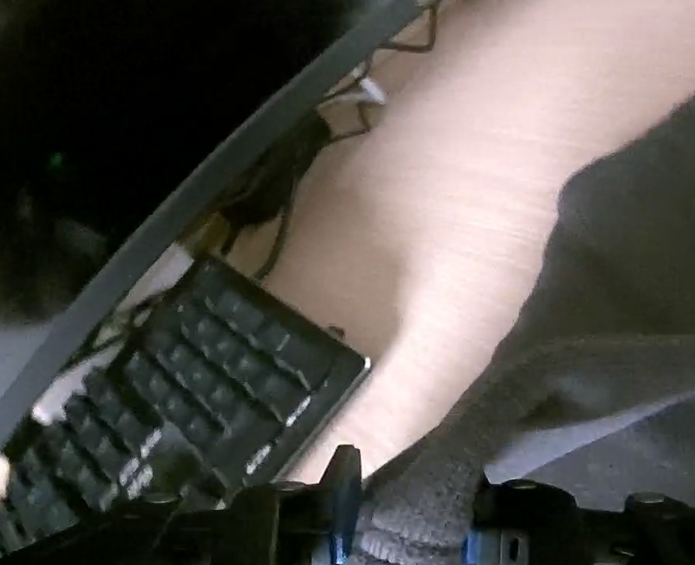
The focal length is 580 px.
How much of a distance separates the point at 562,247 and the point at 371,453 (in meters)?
0.11

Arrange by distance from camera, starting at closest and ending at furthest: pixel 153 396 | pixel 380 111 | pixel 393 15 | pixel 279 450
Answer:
pixel 279 450
pixel 153 396
pixel 393 15
pixel 380 111

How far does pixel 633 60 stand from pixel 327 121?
10.22 inches

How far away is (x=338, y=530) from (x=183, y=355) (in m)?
0.20

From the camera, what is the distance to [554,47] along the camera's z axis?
37.8cm

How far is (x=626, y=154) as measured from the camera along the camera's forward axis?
0.24 m

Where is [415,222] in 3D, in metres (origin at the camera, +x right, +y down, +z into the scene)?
(0.037, -0.033, 0.314)

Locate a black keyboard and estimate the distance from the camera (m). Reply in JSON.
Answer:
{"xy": [212, 394], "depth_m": 0.254}

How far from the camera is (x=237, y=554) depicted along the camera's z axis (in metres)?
0.08

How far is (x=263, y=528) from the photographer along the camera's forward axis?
0.274 feet

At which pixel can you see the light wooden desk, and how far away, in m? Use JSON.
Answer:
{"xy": [475, 131], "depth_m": 0.350}

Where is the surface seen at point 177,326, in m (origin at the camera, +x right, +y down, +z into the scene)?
(-0.087, 0.021, 0.287)

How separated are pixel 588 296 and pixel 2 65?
28.5 centimetres

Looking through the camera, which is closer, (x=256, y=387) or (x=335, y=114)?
(x=256, y=387)

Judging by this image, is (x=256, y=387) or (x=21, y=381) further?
(x=21, y=381)

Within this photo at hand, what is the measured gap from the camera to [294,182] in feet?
1.47

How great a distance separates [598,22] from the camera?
1.222 feet

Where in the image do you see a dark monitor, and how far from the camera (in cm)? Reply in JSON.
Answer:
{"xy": [47, 76], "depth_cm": 25.0}

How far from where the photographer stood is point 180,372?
0.882 ft

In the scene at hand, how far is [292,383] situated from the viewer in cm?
23.8
